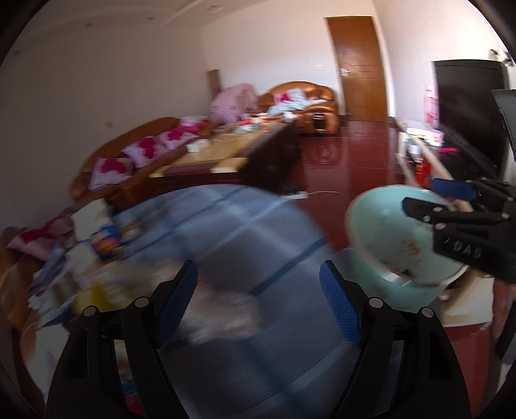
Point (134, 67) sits two hundred three centimetres from the camera.
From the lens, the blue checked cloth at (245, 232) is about twenty-seven centimetres away.
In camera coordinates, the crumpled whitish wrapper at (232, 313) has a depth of sixteen centimetres.
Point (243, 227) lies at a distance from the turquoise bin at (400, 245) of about thirty-three centimetres.
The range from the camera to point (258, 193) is thirty-four centimetres.
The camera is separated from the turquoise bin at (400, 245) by thirty-four centimetres.
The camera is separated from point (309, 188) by one hundred forty-nine centimetres.
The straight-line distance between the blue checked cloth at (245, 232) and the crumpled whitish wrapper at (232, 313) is thirteen centimetres.
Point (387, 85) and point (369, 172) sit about two hundred forty-one centimetres from each other.
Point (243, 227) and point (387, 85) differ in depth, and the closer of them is point (243, 227).
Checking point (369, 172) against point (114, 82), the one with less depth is point (369, 172).
